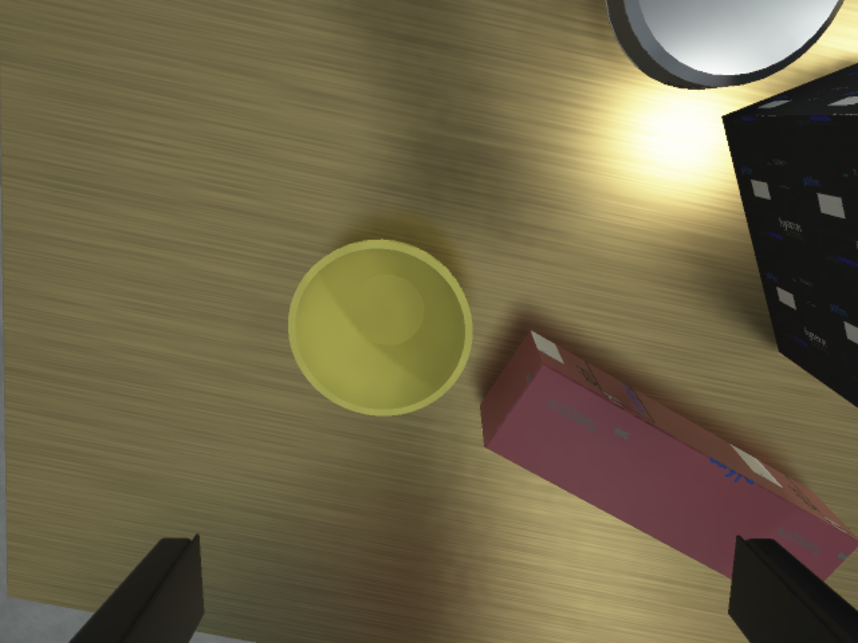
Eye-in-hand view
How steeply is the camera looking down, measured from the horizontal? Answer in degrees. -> 72
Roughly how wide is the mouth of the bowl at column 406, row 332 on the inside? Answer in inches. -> 2.9
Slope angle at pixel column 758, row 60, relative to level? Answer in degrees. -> 0
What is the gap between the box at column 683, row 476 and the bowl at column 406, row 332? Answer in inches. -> 1.0
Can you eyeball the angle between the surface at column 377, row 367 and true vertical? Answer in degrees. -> 42
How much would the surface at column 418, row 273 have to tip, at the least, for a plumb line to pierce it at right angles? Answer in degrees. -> 47
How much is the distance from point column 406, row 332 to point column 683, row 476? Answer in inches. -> 5.6
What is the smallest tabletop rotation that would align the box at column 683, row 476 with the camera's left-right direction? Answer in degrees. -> 30
